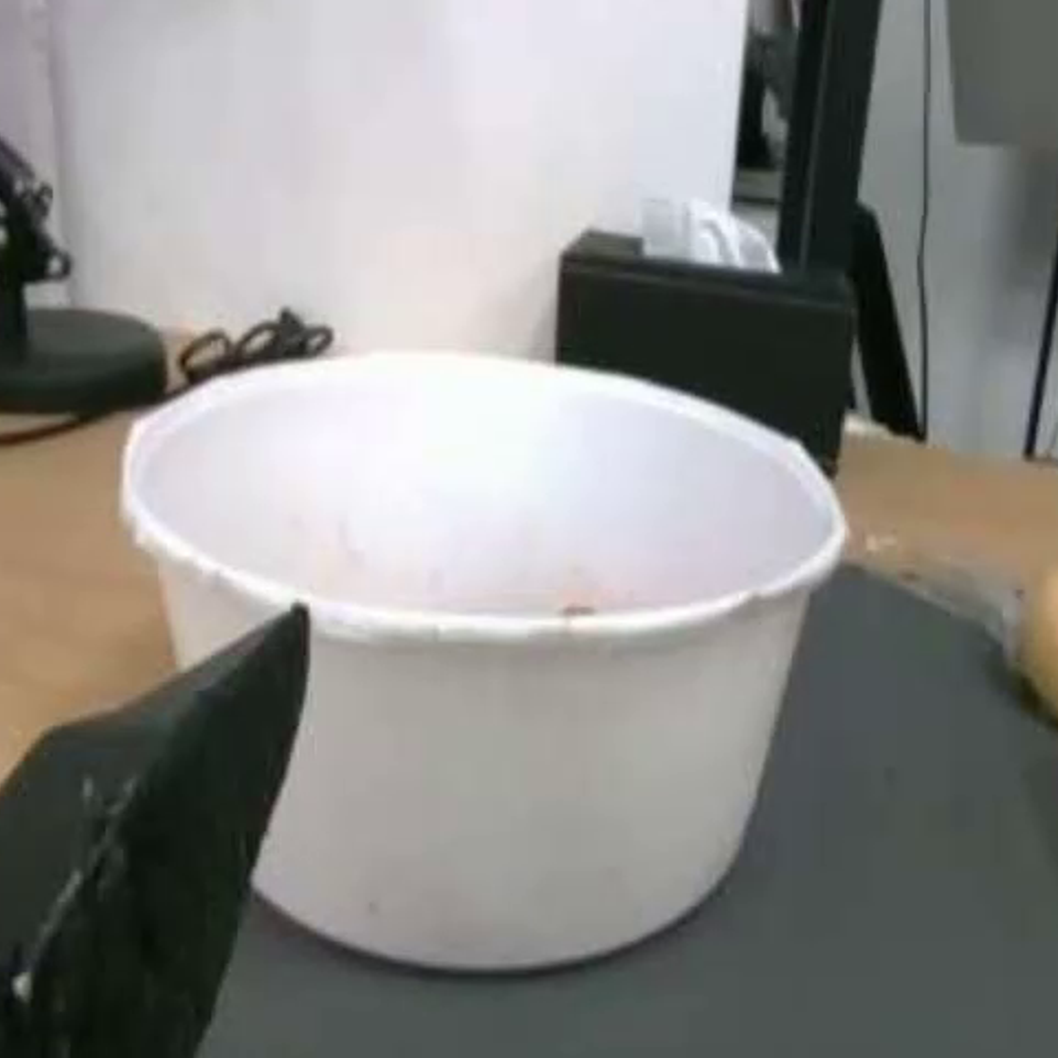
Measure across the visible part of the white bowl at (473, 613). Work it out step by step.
Physical size ~ 21.6 cm
Edge pixels: (444, 967), (495, 360)
Size in pixels = sqrt((495 - 444)**2 + (967 - 360)**2) = 609 px
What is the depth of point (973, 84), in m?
1.91
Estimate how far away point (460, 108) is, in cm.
79.8
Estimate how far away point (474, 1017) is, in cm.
30.0
